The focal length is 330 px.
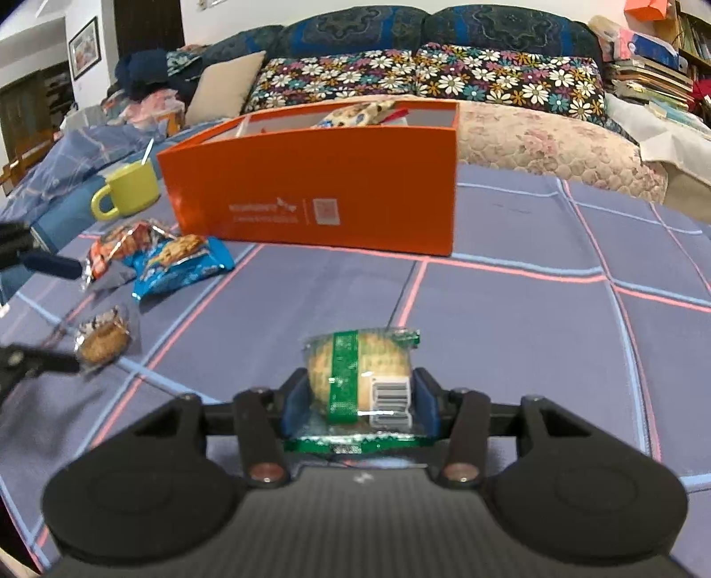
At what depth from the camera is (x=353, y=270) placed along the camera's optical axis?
0.252 meters

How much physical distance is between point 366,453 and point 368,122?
9.98 inches

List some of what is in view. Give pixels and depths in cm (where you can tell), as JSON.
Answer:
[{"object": "purple checked cloth", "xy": [510, 320], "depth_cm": 19.7}, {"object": "green band", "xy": [344, 378]}]

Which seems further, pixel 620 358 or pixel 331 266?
pixel 331 266

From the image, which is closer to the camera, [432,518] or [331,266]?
[432,518]

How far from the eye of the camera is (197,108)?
4.194 feet

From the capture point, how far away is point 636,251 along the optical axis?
0.247 metres

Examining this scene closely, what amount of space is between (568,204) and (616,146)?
576mm

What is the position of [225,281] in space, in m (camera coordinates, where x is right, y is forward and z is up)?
(-0.117, 0.257, 0.011)

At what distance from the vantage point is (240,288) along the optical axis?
24.8 centimetres

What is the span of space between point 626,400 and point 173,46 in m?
2.760

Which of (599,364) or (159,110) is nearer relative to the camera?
(599,364)

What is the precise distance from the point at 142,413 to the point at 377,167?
0.739ft

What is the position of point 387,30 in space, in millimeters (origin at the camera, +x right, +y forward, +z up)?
(88, 1100, 1159)

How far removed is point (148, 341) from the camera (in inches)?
8.12

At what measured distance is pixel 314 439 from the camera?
117 millimetres

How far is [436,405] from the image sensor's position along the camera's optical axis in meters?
0.101

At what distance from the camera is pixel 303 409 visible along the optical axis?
4.71 inches
